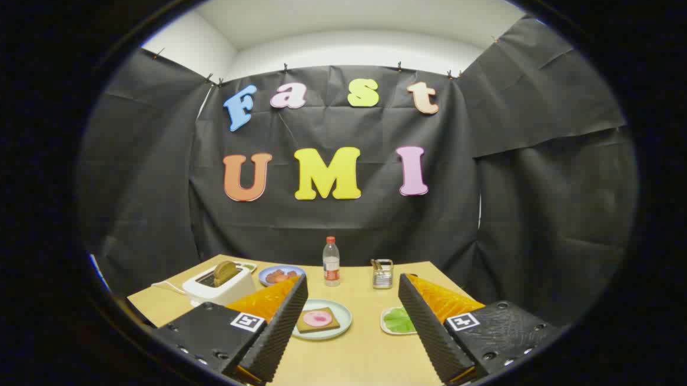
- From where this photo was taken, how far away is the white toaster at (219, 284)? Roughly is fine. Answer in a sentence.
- That's 31 centimetres.
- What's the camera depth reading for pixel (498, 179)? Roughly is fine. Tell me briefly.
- Around 75 centimetres.
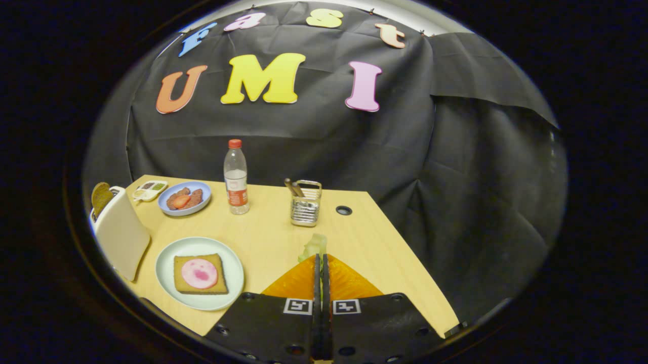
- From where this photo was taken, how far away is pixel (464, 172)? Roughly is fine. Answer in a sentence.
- That's 54 centimetres.
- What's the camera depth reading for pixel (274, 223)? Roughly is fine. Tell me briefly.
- Around 42 centimetres.
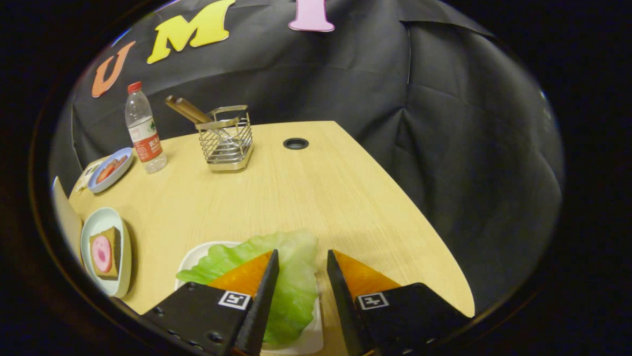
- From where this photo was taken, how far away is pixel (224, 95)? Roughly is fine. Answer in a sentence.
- That's 48 centimetres.
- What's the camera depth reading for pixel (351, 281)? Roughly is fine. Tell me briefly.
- Around 9 centimetres.
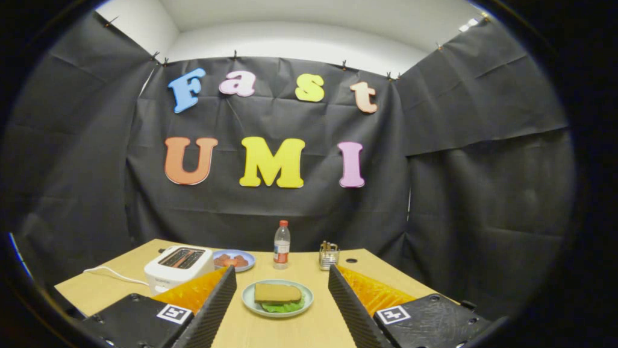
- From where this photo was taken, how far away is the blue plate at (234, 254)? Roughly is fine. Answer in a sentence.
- That's 75 centimetres.
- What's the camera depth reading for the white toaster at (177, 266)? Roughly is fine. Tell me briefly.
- Around 30 centimetres.
